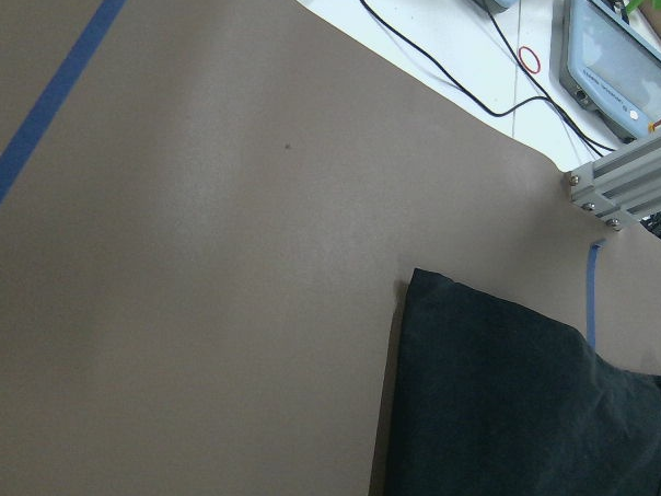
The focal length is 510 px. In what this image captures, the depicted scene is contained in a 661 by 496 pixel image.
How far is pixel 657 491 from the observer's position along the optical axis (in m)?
0.372

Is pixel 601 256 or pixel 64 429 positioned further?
pixel 601 256

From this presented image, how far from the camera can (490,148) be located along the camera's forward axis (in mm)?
410

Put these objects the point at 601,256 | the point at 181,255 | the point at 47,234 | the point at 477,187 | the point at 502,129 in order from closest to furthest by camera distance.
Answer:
the point at 47,234
the point at 181,255
the point at 477,187
the point at 601,256
the point at 502,129

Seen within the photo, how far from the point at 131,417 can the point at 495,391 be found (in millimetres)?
218

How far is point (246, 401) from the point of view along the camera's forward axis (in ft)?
0.820

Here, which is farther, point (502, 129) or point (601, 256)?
point (502, 129)

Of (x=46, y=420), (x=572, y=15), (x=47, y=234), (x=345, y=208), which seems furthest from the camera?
(x=572, y=15)

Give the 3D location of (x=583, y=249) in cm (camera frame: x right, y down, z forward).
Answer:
(21.3, 0.1, 42.7)

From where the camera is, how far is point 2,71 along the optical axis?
0.245 metres

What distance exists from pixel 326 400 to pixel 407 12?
1.589 ft

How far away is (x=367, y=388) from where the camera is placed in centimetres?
28.5

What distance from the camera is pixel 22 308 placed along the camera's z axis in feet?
0.710

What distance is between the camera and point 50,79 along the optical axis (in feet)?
0.838

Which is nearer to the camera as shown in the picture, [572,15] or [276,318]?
[276,318]

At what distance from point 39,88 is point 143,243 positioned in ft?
0.302

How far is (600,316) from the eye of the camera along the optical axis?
40.9 cm

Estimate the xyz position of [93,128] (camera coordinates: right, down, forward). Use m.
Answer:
(-0.119, -0.060, 0.257)

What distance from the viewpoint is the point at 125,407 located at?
22.3cm

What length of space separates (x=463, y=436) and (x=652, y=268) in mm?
294

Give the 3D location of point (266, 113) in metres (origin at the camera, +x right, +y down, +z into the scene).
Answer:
(-0.039, -0.083, 0.313)

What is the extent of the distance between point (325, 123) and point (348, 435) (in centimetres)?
19.3
